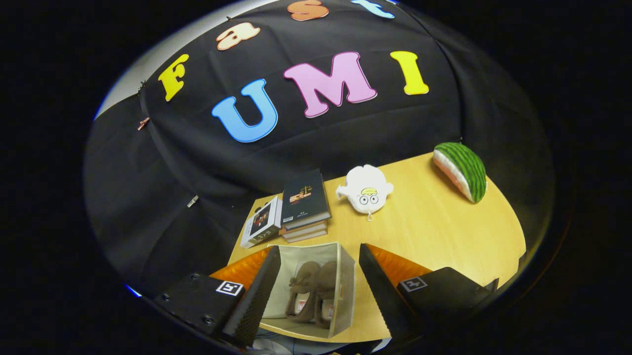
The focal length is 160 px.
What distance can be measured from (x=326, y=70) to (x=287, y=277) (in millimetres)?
884

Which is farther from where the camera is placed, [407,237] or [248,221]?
[248,221]

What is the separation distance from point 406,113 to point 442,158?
35.3cm

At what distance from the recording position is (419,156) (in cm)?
69.3

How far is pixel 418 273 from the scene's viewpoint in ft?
0.26

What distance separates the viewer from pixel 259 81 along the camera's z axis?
1.755 ft

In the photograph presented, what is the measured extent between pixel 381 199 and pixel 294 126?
1.696ft

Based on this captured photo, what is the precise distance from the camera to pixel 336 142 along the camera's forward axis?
29.52 inches

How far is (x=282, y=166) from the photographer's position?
32.50 inches

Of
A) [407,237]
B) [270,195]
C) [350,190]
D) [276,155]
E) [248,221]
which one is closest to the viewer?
[407,237]

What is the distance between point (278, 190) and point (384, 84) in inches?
33.59

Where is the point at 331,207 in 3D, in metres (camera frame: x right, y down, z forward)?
(0.043, 0.110, 0.653)

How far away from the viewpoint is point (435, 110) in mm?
622

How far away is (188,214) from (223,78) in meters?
0.93

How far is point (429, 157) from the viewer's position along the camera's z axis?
0.65 metres

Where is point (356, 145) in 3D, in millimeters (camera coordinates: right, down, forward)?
(175, -215, 759)

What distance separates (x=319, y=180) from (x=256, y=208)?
1.558 feet

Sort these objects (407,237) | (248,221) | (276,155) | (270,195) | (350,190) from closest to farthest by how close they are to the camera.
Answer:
1. (407,237)
2. (350,190)
3. (248,221)
4. (276,155)
5. (270,195)

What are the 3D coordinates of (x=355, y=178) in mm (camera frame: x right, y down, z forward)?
(120, -20, 548)

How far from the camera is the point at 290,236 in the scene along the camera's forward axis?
517 mm

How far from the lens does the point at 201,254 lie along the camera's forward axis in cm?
69.9

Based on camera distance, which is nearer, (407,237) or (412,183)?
(407,237)

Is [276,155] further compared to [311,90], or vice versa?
[276,155]
